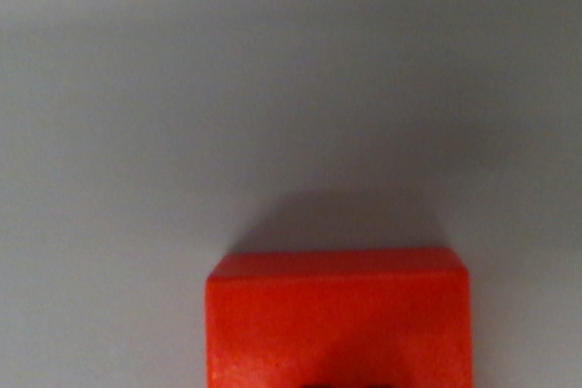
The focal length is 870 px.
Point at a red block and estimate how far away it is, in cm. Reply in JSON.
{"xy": [349, 322], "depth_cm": 14.5}
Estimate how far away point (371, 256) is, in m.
0.158
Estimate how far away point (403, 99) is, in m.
0.162
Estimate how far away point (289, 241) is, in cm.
16.3
